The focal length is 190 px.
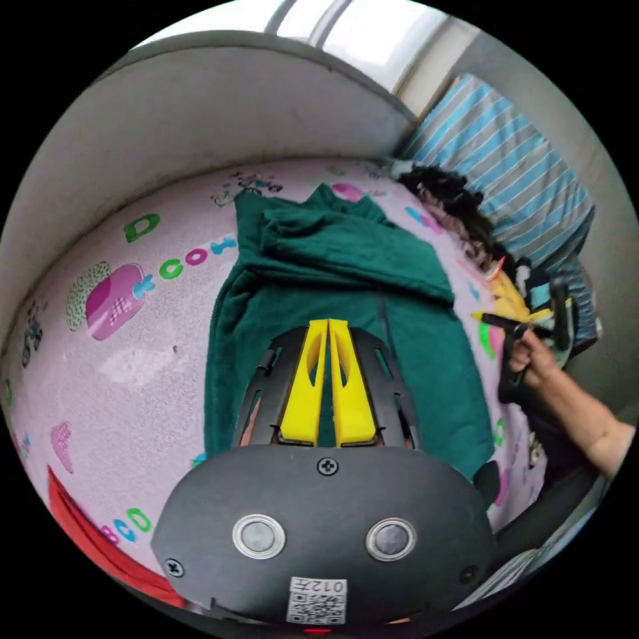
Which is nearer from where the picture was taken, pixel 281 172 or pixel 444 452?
pixel 444 452

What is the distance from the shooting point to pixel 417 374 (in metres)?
0.32

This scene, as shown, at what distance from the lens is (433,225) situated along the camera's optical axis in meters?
0.72

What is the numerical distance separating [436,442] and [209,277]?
0.51 metres

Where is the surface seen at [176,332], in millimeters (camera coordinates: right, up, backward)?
(-219, -9, -231)

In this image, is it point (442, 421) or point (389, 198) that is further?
point (389, 198)

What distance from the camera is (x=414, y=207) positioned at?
2.435 feet

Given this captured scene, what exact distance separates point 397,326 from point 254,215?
36.6cm

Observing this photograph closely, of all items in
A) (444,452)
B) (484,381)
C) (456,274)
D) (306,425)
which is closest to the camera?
(306,425)

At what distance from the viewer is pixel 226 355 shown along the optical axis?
235 millimetres

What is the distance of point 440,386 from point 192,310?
0.47 m

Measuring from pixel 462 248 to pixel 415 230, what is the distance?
35.3cm

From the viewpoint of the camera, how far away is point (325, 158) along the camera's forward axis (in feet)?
2.28

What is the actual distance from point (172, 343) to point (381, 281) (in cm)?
37.3

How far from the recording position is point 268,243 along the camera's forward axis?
0.29 metres

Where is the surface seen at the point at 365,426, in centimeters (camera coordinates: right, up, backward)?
(1.6, -3.9, -6.5)

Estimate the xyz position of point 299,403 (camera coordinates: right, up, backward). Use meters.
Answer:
(-0.010, -0.032, -0.073)

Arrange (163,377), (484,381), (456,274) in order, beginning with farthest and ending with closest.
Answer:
(456,274) → (484,381) → (163,377)

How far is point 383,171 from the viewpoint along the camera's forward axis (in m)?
0.87

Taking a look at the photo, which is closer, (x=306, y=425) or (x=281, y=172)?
(x=306, y=425)

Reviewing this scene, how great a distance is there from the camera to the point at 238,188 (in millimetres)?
408

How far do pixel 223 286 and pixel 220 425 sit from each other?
0.20m

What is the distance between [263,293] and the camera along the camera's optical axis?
287mm
